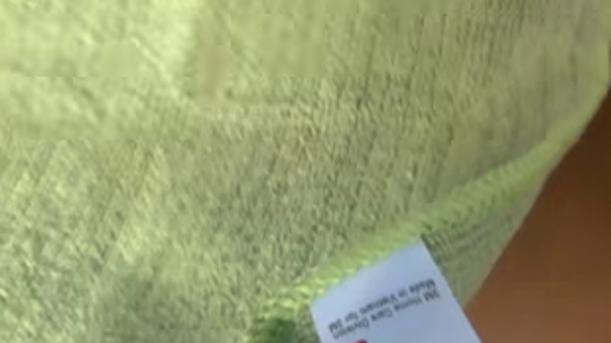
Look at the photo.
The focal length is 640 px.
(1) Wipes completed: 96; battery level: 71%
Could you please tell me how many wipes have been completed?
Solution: 96 wipes.
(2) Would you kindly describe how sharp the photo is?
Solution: Rather soft and blurry.
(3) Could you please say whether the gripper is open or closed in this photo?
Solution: The gripper isn't visible in this photo, so I can't tell whether it is open or closed.
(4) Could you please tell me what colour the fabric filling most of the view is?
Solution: The fabric is a yellowish green.
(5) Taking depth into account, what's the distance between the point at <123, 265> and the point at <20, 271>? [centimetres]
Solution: 3.7 cm or so.
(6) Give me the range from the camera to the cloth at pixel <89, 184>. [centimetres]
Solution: Roughly 22.5 cm.
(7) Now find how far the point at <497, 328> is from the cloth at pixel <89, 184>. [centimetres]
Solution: They're about 14.6 cm apart.
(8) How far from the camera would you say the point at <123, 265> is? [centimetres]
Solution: About 21.7 cm.
